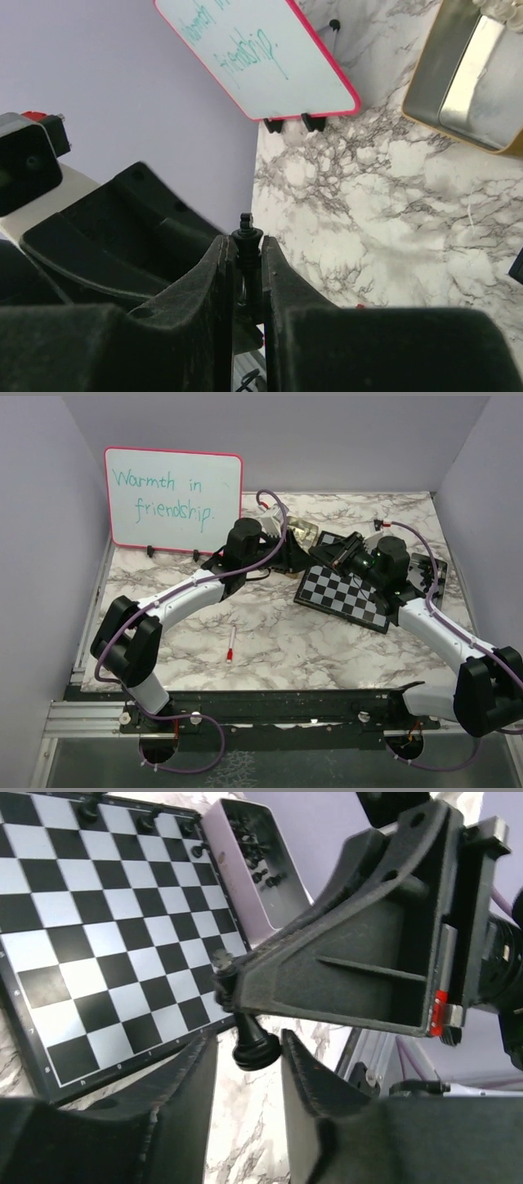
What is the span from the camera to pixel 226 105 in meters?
0.81

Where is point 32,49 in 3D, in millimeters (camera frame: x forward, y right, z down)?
(670, -434, -279)

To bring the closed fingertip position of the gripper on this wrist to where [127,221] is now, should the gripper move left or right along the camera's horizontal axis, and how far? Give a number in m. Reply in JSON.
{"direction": "left", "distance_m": 0.071}

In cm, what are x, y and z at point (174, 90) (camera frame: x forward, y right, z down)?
(76.9, -18.8, -22.7)

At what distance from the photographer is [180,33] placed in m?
0.68

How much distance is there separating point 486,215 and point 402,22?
244 millimetres

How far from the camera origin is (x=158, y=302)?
8.0cm

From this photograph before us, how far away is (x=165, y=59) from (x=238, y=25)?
0.34 m

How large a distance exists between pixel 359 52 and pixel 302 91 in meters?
0.09

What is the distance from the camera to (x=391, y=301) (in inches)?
15.03

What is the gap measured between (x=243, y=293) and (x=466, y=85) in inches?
11.71

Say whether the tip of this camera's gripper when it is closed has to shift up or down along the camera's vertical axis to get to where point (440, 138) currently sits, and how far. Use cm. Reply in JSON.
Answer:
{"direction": "up", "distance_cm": 7.5}

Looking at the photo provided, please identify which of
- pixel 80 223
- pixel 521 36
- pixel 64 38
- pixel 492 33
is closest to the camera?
pixel 80 223

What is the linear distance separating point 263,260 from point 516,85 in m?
0.28

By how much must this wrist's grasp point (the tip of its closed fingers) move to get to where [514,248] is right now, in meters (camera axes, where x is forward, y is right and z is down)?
(0.120, 0.199, 0.020)

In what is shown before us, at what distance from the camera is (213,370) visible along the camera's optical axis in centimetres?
7.1

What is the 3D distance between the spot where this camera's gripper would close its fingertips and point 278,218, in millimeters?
514

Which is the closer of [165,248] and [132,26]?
[165,248]

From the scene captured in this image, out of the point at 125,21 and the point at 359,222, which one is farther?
the point at 125,21

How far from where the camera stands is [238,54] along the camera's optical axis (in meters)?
0.56

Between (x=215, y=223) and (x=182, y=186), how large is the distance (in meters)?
0.11

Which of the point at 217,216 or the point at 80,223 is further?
the point at 217,216

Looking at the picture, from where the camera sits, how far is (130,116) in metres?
0.74

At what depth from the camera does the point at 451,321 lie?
0.108 feet

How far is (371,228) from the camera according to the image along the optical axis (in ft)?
1.38

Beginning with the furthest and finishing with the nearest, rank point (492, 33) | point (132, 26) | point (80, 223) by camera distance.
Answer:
1. point (132, 26)
2. point (492, 33)
3. point (80, 223)

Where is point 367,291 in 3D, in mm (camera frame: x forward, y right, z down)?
(418, 125, 113)
